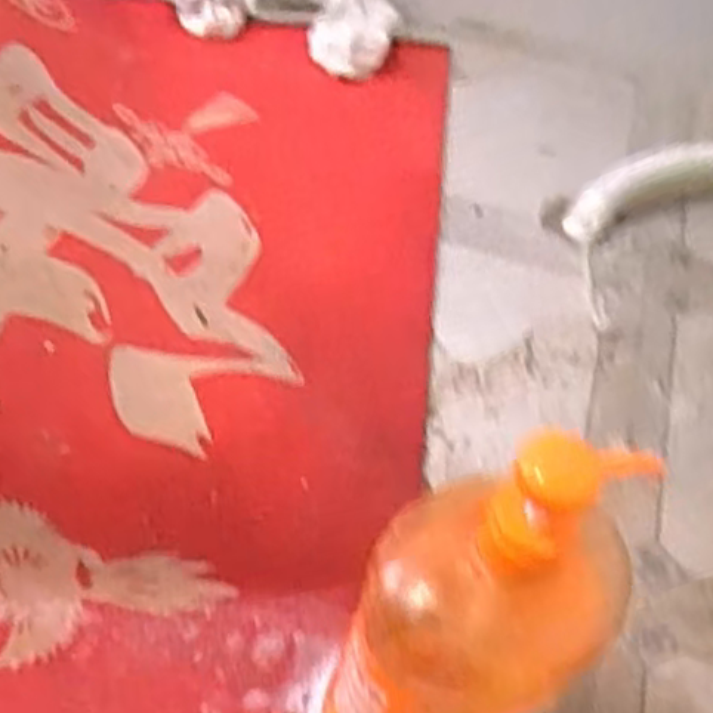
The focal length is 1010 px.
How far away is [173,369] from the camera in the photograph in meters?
0.60

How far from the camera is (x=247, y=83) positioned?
2.984ft

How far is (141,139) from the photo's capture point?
80.6cm

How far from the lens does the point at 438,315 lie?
773 millimetres

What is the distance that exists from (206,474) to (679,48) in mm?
666

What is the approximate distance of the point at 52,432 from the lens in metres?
0.58

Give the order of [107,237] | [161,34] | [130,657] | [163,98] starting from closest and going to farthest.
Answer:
1. [130,657]
2. [107,237]
3. [163,98]
4. [161,34]

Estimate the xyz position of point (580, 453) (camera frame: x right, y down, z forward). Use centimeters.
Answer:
(8.5, 3.7, 38.9)

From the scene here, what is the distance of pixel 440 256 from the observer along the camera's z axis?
2.688 ft

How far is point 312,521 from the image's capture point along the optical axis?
60.9 cm

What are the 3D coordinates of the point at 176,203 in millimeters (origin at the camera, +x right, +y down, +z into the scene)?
(-135, -115, 749)

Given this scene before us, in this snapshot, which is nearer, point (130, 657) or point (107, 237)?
point (130, 657)

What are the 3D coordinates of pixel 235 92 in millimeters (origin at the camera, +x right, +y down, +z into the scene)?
(-109, -238, 901)

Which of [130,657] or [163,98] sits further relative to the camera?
[163,98]

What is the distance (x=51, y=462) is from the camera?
58.3 centimetres

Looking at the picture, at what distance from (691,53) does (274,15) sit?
405mm

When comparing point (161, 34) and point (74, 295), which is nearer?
point (74, 295)

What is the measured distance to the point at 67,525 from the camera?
0.59m

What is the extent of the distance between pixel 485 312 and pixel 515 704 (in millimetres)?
384

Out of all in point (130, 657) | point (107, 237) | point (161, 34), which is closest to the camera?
point (130, 657)

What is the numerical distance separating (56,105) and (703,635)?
56.5 centimetres

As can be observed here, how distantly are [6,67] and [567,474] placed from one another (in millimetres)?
534

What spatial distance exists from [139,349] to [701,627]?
386 millimetres
